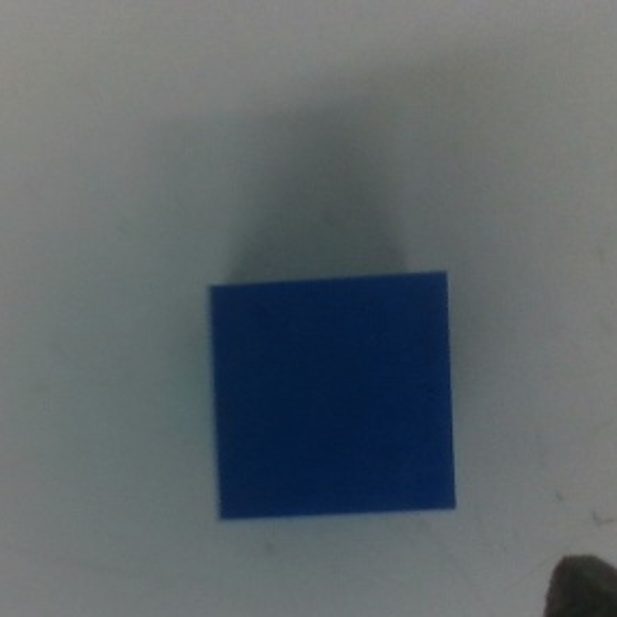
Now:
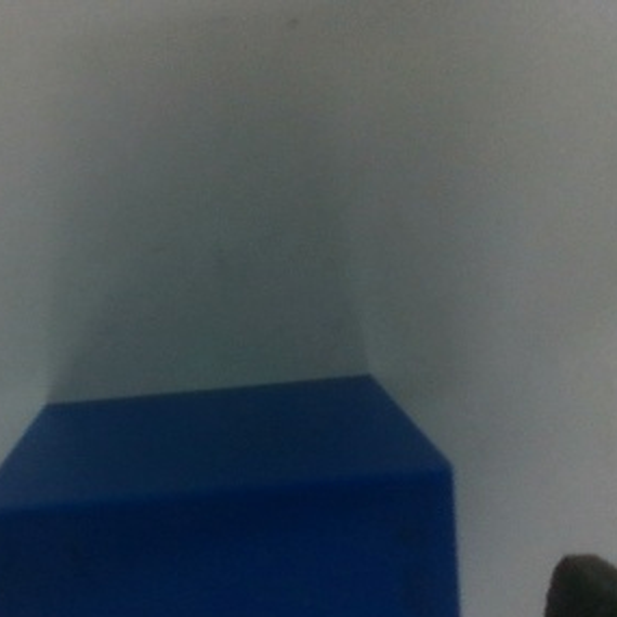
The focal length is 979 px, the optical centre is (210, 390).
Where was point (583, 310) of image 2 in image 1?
[538, 246]
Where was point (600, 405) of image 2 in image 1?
[550, 304]
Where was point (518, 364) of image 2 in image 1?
[499, 277]
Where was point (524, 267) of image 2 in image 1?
[503, 219]
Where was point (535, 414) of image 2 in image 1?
[510, 308]
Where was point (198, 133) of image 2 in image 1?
[314, 138]
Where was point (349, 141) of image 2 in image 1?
[400, 145]
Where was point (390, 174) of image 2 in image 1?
[424, 163]
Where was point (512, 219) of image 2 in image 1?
[495, 191]
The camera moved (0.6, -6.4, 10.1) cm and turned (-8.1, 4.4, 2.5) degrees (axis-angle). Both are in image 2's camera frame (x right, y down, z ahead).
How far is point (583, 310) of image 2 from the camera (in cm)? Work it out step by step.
Match in image 1: (538, 246)
Lens distortion: small
Without the rotation = (538, 246) rotated by (8.1, -4.4, -2.5) degrees = (456, 93)
Disparity in y = 93 - 310 = -217 px
Pixels from centre = 93 - 390 = -297 px
Depth = (focal length × move down - pixels from centre × move ahead) / disparity = (979 × (-6.4) - (-297) × 10.1) / (-217) = (-6265.6 - (-2999.7)) / (-217) = -3265.9 / (-217) = 15.1 cm
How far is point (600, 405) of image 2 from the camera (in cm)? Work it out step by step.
Match in image 1: (550, 304)
Lens distortion: small
Without the rotation = (550, 304) rotated by (8.1, -4.4, -2.5) degrees = (468, 152)
Disparity in y = 152 - 405 = -253 px
Pixels from centre = 152 - 390 = -238 px
Depth = (focal length × move down - pixels from centre × move ahead) / disparity = (979 × (-6.4) - (-238) × 10.1) / (-253) = (-6265.6 - (-2403.8)) / (-253) = -3861.8 / (-253) = 15.3 cm
